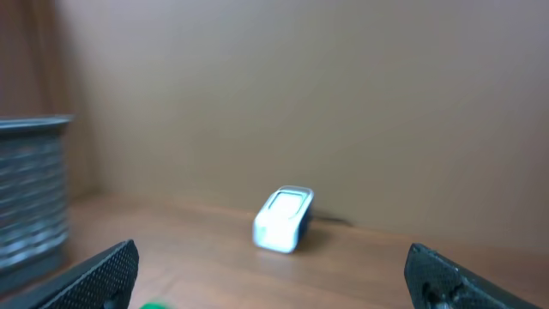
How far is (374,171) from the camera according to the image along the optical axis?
1.951 ft

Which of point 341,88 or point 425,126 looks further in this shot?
point 341,88

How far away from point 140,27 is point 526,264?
101.2 centimetres

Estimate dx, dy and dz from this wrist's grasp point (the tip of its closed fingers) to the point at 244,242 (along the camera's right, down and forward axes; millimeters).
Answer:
(-60, 156, 501)

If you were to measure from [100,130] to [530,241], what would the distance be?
45.99 inches

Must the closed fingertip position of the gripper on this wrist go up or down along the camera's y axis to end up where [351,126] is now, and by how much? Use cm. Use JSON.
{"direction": "up", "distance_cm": 9.2}

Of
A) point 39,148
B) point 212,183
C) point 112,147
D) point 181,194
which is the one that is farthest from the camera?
point 112,147

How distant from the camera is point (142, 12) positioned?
2.466 feet

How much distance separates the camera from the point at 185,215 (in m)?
0.749

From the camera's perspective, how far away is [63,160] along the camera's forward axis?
0.529m

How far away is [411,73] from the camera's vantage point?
523mm

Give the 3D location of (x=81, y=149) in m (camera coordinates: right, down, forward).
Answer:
(-0.684, -0.013, 0.993)

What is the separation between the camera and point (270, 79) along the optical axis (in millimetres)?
644

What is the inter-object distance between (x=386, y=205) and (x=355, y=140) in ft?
0.514

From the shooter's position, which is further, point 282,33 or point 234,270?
point 282,33

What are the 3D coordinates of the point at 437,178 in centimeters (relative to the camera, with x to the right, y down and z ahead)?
(32.7, 4.9, 54.5)

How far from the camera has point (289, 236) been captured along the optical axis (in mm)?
534

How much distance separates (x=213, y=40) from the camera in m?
0.683

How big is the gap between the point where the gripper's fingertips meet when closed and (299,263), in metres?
0.450

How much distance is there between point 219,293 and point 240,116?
1.345ft

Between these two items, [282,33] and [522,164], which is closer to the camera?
[522,164]

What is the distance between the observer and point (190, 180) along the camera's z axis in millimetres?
824

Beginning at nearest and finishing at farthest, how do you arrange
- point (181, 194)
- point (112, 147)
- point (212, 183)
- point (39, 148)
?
point (39, 148) → point (212, 183) → point (181, 194) → point (112, 147)

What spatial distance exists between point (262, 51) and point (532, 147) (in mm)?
543

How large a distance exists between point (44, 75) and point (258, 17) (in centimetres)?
74.2

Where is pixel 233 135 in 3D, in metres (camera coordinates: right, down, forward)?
(-0.099, -0.047, 0.723)

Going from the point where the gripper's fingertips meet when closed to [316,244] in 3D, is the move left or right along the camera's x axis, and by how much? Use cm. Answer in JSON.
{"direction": "right", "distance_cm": 9.1}
